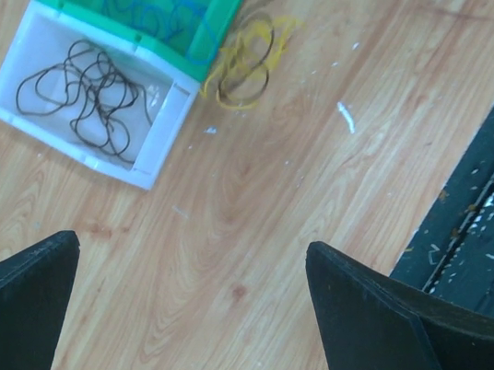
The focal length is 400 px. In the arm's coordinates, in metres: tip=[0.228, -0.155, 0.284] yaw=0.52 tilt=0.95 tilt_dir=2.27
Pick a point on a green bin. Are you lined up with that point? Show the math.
Green bin: pixel (220, 18)
Where the gripper would land if it went straight down: (257, 229)
Offset right in the image: about -0.032 m
Offset up in the image: about 0.205 m
Image right, in the arm's axes = (cos(yaw), sin(yaw)) = (cos(0.52), sin(0.52)) = (0.868, 0.497)
Image up, in the arm's axes = (-sin(yaw), cos(yaw)) = (-0.497, 0.868)
Move = offset right * image right + offset up * image up = -0.032 * (0.868, 0.497) + 0.205 * (-0.497, 0.868) = (-0.130, 0.162) m
Target = tip + move = (0.228, -0.155) + (-0.130, 0.162) = (0.098, 0.007) m
Length of the move = sqrt((-0.130)^2 + 0.162^2) = 0.208 m
Lined up (within 0.02 m)? 0.208 >= 0.02, so no
